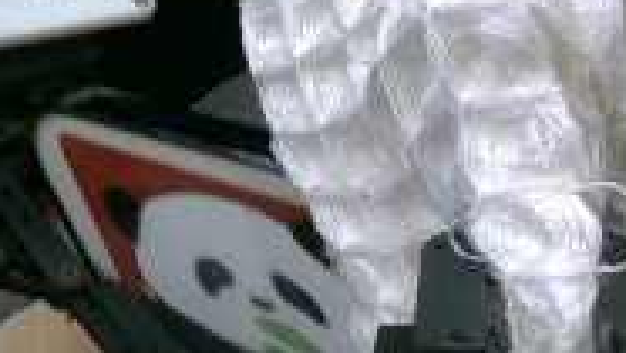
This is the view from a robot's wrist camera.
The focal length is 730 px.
What's the camera's distance to the sign at (223, 263)? Answer in a sentence.
The camera is 8.3 inches from the sign at (223, 263).
How far is pixel (106, 139) from pixel (476, 334)? Answer in a sentence.
It's about 6.2 inches.
What depth would a depth sensor at the camera report for pixel (476, 334)? Tell me briefly.
Approximately 3.0 inches.
Pixel (106, 139) or pixel (543, 300), farther from camera? Tell me briefly.
Looks like pixel (106, 139).
What distance is there between the sign at (223, 263) and pixel (213, 163)? Tell me briefly.
1.4 inches or so.
If I'm looking through this camera, how far away is pixel (573, 233)? Tell me briefly.
3.2 inches, roughly.
I'd like the distance from the camera to pixel (18, 28). Answer in a sentence.
That's 9.7 inches.
